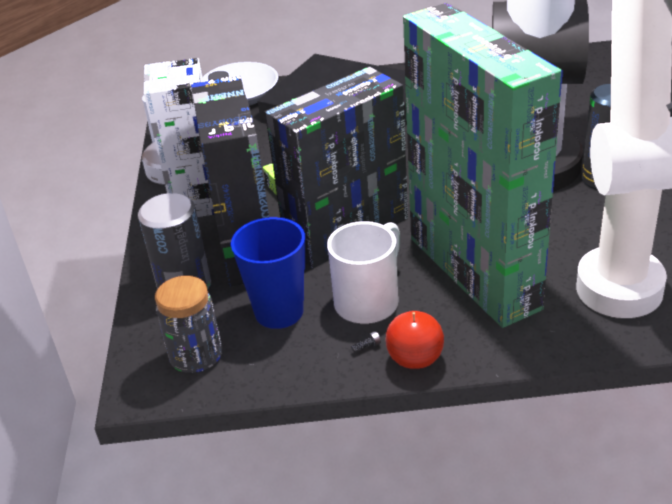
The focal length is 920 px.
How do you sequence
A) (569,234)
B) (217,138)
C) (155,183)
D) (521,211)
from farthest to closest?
(155,183)
(569,234)
(217,138)
(521,211)

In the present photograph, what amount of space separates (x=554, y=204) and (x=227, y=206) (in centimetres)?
43.9

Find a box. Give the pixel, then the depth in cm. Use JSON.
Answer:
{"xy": [340, 157], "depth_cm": 108.2}

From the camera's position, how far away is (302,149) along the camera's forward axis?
104.0 centimetres

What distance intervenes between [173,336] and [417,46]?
15.94 inches

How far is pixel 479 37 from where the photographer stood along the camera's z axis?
93.3 cm

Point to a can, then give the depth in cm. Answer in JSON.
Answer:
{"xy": [173, 238], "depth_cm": 104.9}

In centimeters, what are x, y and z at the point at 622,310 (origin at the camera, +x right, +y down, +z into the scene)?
(31.8, 6.5, 102.2)

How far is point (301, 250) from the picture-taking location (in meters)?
1.011

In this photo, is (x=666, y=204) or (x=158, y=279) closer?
(x=158, y=279)

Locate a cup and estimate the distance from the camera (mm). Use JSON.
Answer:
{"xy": [274, 277], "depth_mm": 1005}

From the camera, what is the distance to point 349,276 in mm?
1021

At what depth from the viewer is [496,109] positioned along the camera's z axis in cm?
88.6

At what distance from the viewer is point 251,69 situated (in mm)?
1531

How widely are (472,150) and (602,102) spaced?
11.16 inches

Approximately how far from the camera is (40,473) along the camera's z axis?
1.735 meters

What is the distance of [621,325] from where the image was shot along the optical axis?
40.36 inches

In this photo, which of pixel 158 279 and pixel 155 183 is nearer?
pixel 158 279

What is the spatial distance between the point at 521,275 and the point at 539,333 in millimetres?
74

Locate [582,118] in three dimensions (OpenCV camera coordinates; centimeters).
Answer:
(36.7, -19.9, 137.2)
